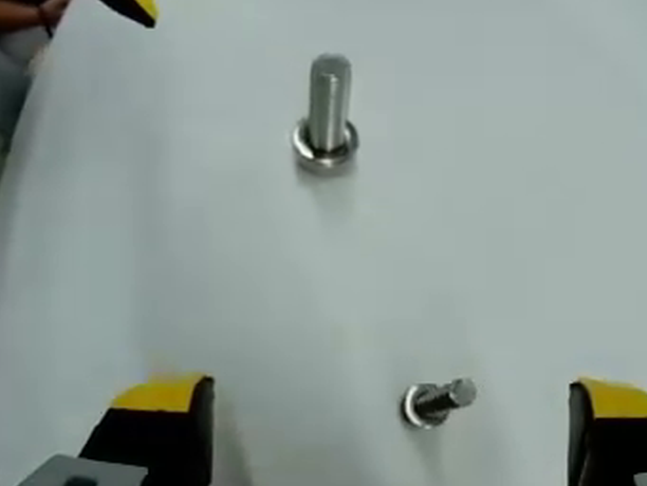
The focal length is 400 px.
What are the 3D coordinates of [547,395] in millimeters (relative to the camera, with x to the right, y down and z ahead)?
(105, 77, 164)

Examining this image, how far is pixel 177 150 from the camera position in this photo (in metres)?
0.229

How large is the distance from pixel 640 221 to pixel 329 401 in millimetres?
231

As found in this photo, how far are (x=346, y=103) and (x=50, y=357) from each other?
200 mm

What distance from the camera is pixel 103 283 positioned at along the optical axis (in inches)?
7.40

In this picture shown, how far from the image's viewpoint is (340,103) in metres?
0.182

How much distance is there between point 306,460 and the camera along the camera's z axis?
15.3 cm

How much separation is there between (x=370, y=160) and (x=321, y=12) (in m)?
0.171

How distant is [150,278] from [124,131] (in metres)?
0.109

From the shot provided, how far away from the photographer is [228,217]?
208 millimetres

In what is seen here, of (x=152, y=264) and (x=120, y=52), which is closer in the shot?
(x=152, y=264)

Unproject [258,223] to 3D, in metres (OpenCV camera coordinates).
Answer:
(-0.033, -0.010, 0.207)

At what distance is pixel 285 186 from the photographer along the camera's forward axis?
21.8 cm

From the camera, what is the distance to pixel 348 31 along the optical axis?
0.955 ft

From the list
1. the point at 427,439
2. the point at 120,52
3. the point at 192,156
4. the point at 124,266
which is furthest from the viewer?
the point at 120,52

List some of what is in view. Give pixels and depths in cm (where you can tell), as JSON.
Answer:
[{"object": "large bolt", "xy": [325, 112], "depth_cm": 18.6}, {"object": "small bolt", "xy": [437, 403]}]

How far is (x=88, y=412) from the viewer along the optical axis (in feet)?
0.515

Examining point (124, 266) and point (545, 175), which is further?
point (545, 175)
